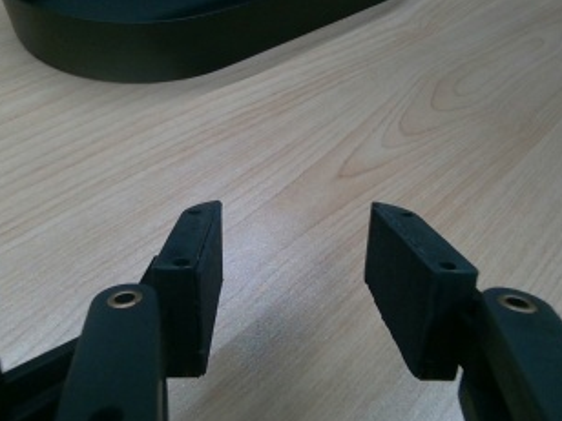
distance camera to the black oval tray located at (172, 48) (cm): 18.8
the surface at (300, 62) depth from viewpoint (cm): 22.2
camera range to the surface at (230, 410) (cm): 10.9
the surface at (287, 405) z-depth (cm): 11.2
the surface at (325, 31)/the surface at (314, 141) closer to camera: surface at (314, 141)
